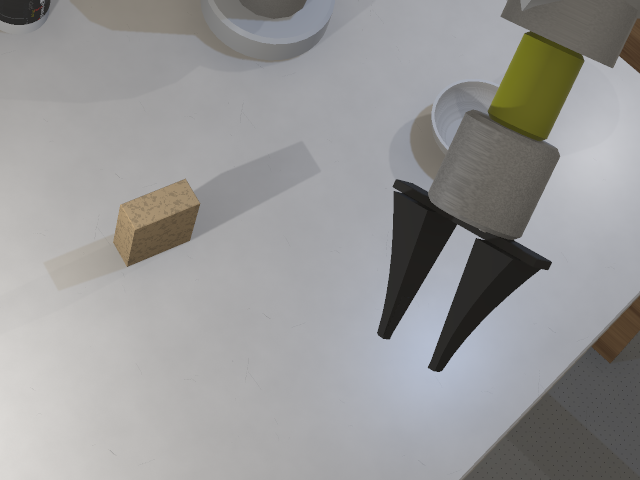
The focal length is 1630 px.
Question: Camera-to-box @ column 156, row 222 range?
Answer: 1.38 meters

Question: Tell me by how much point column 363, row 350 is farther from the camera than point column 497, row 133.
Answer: 0.47 meters

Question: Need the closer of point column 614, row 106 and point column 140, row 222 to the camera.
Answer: Point column 140, row 222

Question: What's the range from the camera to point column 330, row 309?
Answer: 1.45 meters

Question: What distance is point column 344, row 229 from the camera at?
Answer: 1.49 meters

